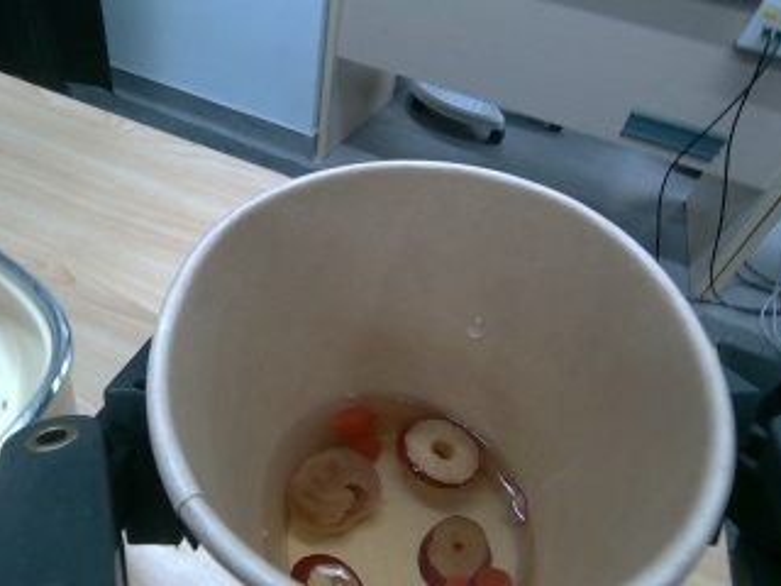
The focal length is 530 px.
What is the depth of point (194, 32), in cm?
156.5
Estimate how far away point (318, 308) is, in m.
0.113
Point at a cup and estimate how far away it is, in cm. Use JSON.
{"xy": [452, 282], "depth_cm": 11.6}
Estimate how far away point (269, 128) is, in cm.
164.9
